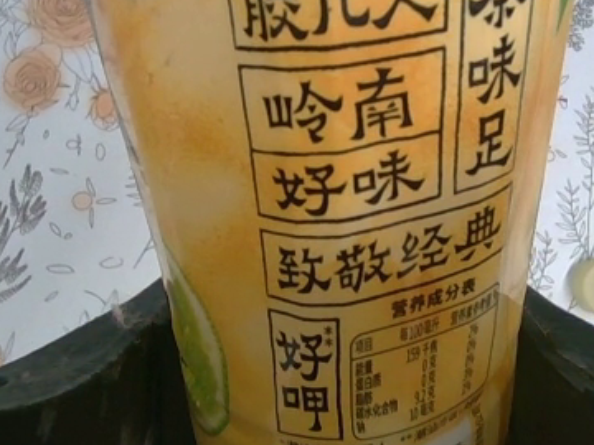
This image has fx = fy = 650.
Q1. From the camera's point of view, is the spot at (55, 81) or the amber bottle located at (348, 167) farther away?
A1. The spot at (55, 81)

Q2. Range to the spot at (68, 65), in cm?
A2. 32.5 cm

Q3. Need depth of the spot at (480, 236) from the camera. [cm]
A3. 7.0 cm

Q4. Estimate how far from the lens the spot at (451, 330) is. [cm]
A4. 7.4 cm

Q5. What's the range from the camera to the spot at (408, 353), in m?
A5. 0.074 m

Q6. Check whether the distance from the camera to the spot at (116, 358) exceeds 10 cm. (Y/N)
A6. N

